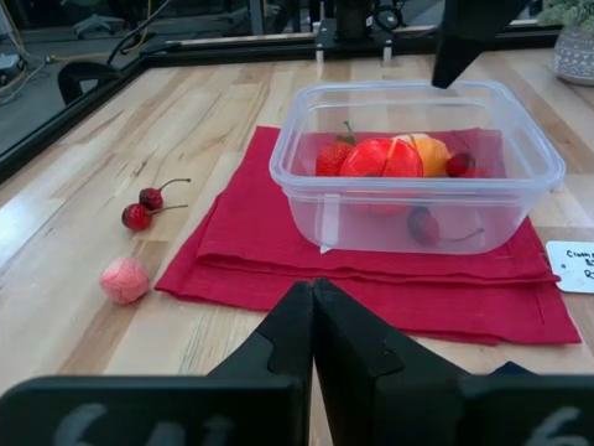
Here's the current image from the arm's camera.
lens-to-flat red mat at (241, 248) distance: 0.29 m
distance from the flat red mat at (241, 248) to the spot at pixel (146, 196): 0.11 m
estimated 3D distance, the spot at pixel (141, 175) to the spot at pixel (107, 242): 0.11 m
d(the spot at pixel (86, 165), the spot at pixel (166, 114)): 0.15 m
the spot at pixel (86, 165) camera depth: 0.44 m
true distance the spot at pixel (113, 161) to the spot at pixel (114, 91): 0.25 m
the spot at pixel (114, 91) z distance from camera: 0.63 m
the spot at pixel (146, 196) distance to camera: 0.34 m
